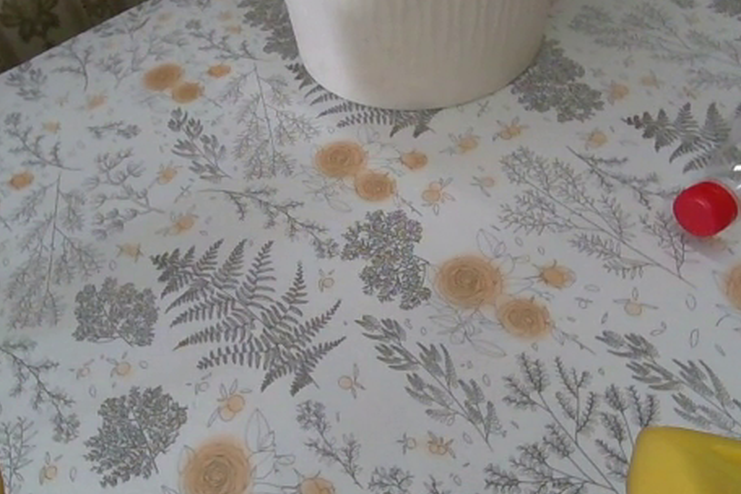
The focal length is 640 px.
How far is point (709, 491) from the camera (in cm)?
7.7
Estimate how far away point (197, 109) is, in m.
0.567
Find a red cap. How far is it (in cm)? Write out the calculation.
Position in the image: (704, 207)
Opposite edges: (685, 188), (725, 228)
Apparent size = sqrt((725 - 685)^2 + (228 - 188)^2) = 57 px
Real size: about 3.2 cm
Distance = focal length * real size / apparent size = 640 * 3.2 / 57 = 35.9 cm
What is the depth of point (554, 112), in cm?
49.6
